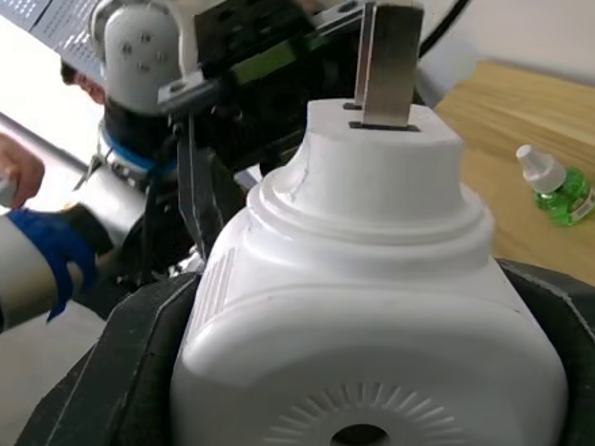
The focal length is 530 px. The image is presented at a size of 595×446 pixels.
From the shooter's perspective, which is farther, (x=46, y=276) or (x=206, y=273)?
(x=46, y=276)

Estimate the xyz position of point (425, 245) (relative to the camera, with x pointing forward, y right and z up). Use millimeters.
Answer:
(70, 17, -3)

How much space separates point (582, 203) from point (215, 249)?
41.6cm

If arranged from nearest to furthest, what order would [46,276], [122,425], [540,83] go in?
[122,425]
[46,276]
[540,83]

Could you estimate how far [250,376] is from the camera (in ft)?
0.216

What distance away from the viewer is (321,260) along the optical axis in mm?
70

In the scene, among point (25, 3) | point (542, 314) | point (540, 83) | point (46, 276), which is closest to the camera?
point (542, 314)

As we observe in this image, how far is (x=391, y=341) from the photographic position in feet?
0.213

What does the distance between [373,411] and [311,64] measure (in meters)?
0.127

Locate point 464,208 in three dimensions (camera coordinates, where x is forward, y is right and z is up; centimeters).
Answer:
(7.6, 2.4, 0.2)

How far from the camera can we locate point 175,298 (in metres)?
0.082

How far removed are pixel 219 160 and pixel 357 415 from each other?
0.411ft

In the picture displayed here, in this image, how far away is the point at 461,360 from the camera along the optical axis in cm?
6.6

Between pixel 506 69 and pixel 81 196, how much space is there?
54.8cm

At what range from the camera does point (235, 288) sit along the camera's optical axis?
7.1 cm

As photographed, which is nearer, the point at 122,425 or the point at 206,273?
the point at 122,425

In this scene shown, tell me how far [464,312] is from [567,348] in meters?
0.021

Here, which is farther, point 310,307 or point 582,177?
point 582,177

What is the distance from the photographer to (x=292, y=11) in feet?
0.535

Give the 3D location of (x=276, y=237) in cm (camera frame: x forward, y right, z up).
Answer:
(7.4, -0.3, -0.2)

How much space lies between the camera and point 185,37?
162 mm

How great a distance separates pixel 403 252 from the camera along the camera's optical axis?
0.069 metres
